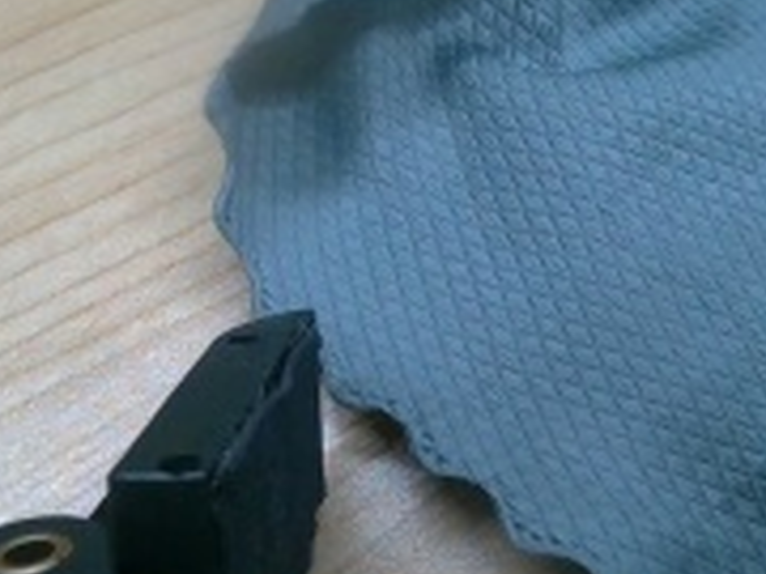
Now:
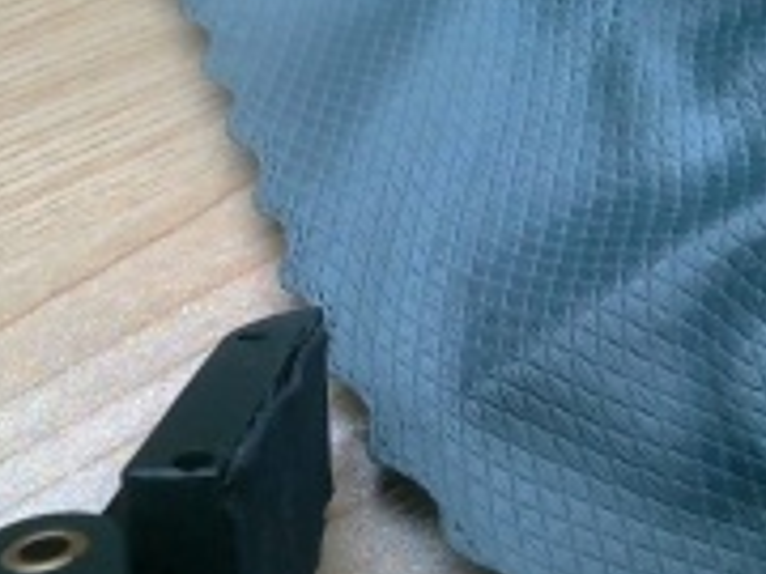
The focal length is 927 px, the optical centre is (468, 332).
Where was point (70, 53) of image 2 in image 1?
out of view
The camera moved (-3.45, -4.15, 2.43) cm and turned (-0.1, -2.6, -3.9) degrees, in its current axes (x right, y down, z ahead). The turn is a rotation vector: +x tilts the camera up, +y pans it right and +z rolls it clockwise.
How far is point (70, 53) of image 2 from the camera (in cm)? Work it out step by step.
Same point in image 1: out of view, so can't triangulate
Depth by eye ≈ 14.5 cm
